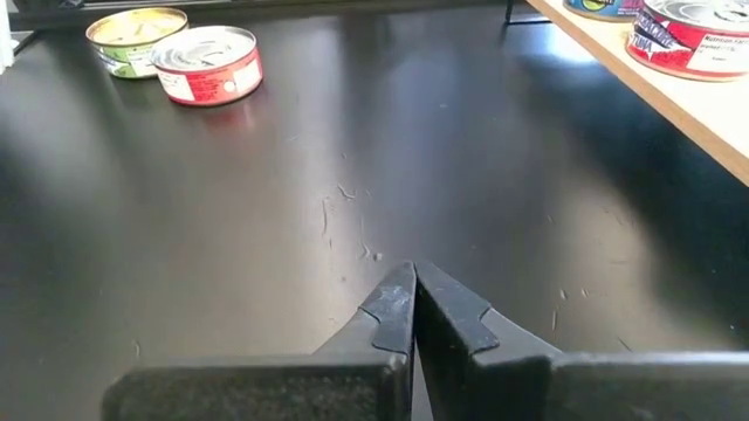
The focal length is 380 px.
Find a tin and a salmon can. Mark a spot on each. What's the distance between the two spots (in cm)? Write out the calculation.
Tin: pixel (123, 35), depth ≈ 34.0 cm
Salmon can: pixel (206, 57), depth ≈ 30.0 cm
Offset across the image ≈ 10.2 cm
Depth offset = 34.0 - 30.0 = 4.0 cm
Distance = √(offset across the image² + depth offset²) = √(10.2² + 4.0²) = 11.0 cm
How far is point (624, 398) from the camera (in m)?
0.035
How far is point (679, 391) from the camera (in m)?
0.035
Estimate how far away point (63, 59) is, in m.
0.372
